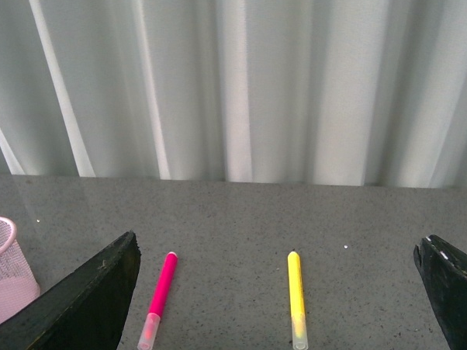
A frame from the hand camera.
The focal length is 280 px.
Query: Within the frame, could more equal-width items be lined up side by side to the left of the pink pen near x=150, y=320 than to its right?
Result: no
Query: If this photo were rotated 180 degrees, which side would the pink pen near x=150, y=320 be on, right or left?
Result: right
